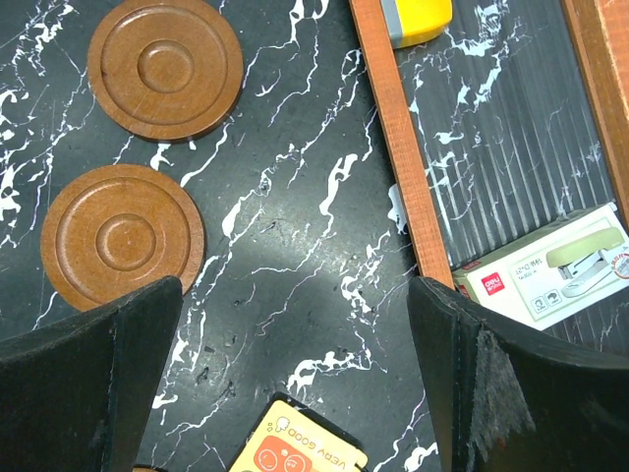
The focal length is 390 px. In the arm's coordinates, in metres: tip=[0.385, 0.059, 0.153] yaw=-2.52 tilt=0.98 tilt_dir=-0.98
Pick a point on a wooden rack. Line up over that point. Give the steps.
Wooden rack: pixel (393, 138)
Spot straight below the gripper: (288, 280)
Gap right in the image ~ 0.073 m
Gap up in the image ~ 0.100 m
Image right, in the arm's axes = (cos(yaw), sin(yaw)) = (cos(-2.52), sin(-2.52)) = (-0.813, -0.582)
Image up, in the arm's axes = (-sin(yaw), cos(yaw)) = (0.582, -0.813)
Move = gap right * image right + gap up * image up = 0.073 * (-0.813, -0.582) + 0.100 * (0.582, -0.813) = (-0.001, -0.124) m
New position = tip + move = (0.385, 0.059) + (-0.001, -0.124) = (0.384, -0.065) m
Distance to move = sqrt((-0.001)**2 + (-0.124)**2) = 0.124 m
Already lined up (within 0.02 m)? 0.124 >= 0.02, so no
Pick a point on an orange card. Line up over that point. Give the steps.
Orange card: pixel (297, 449)
Spot straight below the gripper: (288, 280)
Gap right in the image ~ 0.007 m
Gap up in the image ~ -0.118 m
Image right, in the arm's axes = (cos(yaw), sin(yaw)) = (cos(-2.52), sin(-2.52)) = (-0.813, -0.582)
Image up, in the arm's axes = (-sin(yaw), cos(yaw)) = (0.582, -0.813)
Move = gap right * image right + gap up * image up = 0.007 * (-0.813, -0.582) + (-0.118) * (0.582, -0.813) = (-0.074, 0.092) m
New position = tip + move = (0.385, 0.059) + (-0.074, 0.092) = (0.311, 0.151) m
Distance to move = sqrt((-0.074)**2 + 0.092**2) = 0.118 m
Already lined up (within 0.02 m)? 0.118 >= 0.02, so no
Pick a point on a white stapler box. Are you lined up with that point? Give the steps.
White stapler box: pixel (547, 272)
Spot straight below the gripper: (288, 280)
Gap right in the image ~ 0.173 m
Gap up in the image ~ 0.005 m
Image right, in the arm's axes = (cos(yaw), sin(yaw)) = (cos(-2.52), sin(-2.52)) = (-0.813, -0.582)
Image up, in the arm's axes = (-sin(yaw), cos(yaw)) = (0.582, -0.813)
Move = gap right * image right + gap up * image up = 0.173 * (-0.813, -0.582) + 0.005 * (0.582, -0.813) = (-0.138, -0.105) m
New position = tip + move = (0.385, 0.059) + (-0.138, -0.105) = (0.247, -0.046) m
Distance to move = sqrt((-0.138)**2 + (-0.105)**2) = 0.173 m
Lined up (within 0.02 m)? 0.173 >= 0.02, so no
